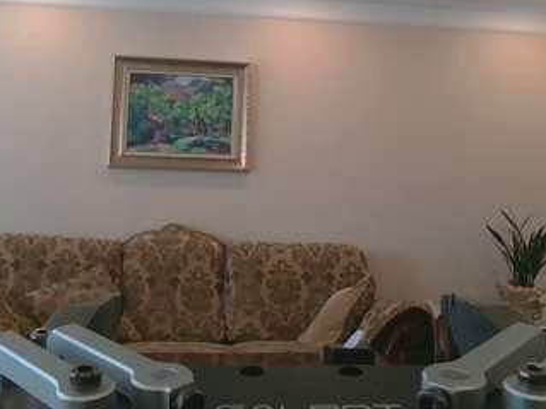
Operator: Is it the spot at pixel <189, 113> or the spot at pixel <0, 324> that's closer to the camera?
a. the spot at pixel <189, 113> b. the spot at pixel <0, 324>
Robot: b
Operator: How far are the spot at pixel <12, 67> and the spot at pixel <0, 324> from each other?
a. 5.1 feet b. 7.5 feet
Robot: a
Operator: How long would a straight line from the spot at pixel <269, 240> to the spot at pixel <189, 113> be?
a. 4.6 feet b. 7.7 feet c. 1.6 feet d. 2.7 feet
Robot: d
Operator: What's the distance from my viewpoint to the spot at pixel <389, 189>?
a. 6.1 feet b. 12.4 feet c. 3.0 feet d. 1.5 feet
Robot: b
